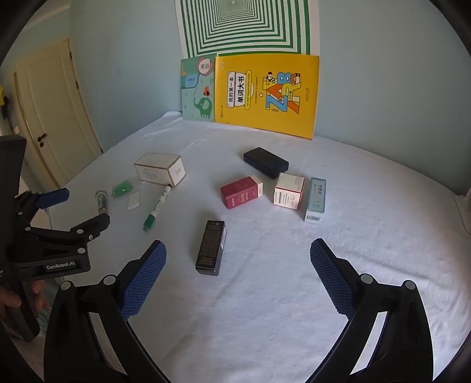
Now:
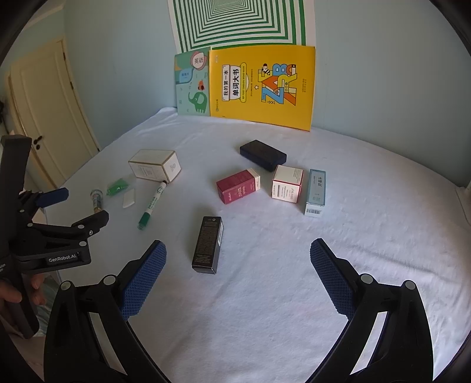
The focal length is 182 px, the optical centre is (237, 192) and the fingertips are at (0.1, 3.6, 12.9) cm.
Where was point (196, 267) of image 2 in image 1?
[199, 269]
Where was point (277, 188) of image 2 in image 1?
[278, 195]
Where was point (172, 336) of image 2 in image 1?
[173, 334]
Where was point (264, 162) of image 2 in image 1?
[266, 169]
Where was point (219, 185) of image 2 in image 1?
[223, 190]
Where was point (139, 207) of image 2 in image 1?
[144, 210]
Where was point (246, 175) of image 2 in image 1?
[249, 181]
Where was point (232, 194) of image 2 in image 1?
[236, 199]
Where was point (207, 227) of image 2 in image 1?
[211, 230]
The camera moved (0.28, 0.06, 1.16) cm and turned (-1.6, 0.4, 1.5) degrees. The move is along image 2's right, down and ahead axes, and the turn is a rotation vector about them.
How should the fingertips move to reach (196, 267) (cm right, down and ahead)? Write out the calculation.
In image 1: (199, 269)
Lens distortion: small
Corrected for the turn = (199, 269) rotated by (1.6, -0.4, -1.5) degrees = (200, 264)
Parallax in x = 200 - 196 = 4 px, too small to triangulate
Depth by eye ≈ 19.7 cm
Right of the camera ≈ -4.9 cm
Down from the camera ≈ 8.9 cm
From the fingertips = (right, down, depth) - fingertips = (-4.9, 8.9, 19.7) - (0.1, 3.6, 12.9) = (-5.0, 5.3, 6.8) cm
Between the fingers? no
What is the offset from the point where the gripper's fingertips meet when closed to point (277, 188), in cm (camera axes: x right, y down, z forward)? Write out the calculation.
In image 1: (278, 195)
Lens distortion: small
Corrected for the turn = (278, 195) rotated by (1.6, -0.4, -1.5) degrees = (277, 189)
Parallax in y = 189 - 188 = 1 px, too small to triangulate
Depth by eye ≈ 27.3 cm
Right of the camera = (x - centre x) · depth / focal length = (277 - 237) · 27.3 / 182 = 6.0 cm
Down from the camera = (y - centre y) · depth / focal length = (188 - 192) · 27.3 / 182 = -0.6 cm
From the fingertips = (right, down, depth) - fingertips = (6.0, -0.6, 27.3) - (0.1, 3.6, 12.9) = (5.9, -4.2, 14.4) cm
Between the fingers? no
